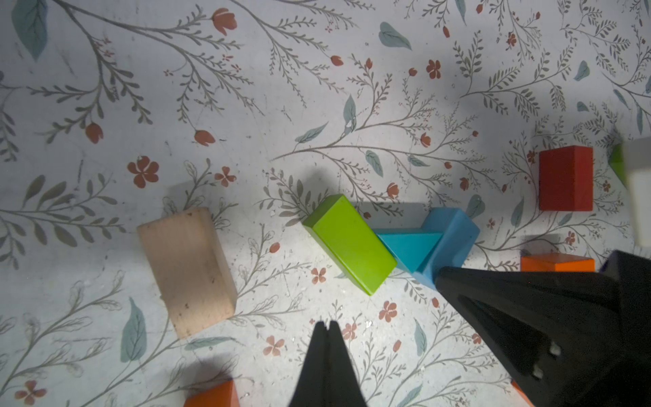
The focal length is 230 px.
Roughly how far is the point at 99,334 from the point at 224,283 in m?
0.08

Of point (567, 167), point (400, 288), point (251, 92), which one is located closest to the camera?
point (251, 92)

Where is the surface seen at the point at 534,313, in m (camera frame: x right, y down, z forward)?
(0.106, 0.052, 0.115)

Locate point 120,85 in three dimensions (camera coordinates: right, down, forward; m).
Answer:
(-0.118, -0.064, 0.131)

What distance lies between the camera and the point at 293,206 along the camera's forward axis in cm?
16.1

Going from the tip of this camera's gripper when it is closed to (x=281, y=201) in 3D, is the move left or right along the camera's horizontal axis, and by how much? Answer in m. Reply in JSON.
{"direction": "left", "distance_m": 0.031}

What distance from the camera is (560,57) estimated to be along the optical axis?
0.829 ft

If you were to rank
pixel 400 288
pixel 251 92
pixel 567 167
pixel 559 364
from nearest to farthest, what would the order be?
pixel 559 364 < pixel 251 92 < pixel 400 288 < pixel 567 167

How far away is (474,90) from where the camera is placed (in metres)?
0.21

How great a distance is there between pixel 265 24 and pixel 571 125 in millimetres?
339

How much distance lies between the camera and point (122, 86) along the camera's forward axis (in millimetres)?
132

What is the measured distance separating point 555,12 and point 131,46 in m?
0.40

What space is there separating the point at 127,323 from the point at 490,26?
1.209 ft

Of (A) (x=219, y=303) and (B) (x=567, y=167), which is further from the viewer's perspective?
(B) (x=567, y=167)

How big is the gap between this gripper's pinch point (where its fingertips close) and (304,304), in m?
0.07

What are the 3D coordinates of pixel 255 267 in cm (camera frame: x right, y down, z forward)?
(-4.7, 4.1, 15.4)

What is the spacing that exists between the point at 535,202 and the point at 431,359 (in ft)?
0.61

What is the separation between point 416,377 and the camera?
0.634ft

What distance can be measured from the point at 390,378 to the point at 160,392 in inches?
6.38

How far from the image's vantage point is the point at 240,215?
15.1 centimetres

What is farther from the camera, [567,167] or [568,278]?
[567,167]

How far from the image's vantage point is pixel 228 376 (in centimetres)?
14.8

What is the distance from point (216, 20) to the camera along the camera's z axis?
147 mm

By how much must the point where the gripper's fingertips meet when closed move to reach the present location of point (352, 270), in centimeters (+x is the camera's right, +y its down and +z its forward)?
(1.7, -1.1, 5.0)

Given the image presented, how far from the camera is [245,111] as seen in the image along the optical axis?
152 mm

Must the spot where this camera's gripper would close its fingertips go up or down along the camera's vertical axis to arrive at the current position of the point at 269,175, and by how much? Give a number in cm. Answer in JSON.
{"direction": "up", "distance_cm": 6.8}

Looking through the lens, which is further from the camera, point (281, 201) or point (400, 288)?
point (400, 288)
